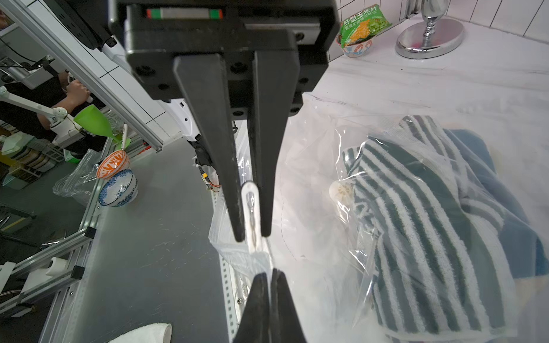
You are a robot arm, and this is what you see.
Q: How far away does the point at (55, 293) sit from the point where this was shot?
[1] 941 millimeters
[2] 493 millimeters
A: [2] 493 millimeters
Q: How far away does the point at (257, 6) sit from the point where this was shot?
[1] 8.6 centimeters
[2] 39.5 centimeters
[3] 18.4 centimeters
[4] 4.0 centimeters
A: [1] 8.6 centimeters
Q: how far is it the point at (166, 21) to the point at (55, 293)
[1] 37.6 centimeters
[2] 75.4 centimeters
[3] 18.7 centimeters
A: [2] 75.4 centimeters
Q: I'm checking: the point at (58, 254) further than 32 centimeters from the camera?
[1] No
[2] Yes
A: [2] Yes
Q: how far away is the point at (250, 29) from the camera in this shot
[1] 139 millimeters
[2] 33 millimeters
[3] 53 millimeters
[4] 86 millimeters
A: [4] 86 millimeters
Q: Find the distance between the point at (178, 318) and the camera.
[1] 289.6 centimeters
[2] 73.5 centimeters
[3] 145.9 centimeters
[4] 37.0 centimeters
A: [4] 37.0 centimeters
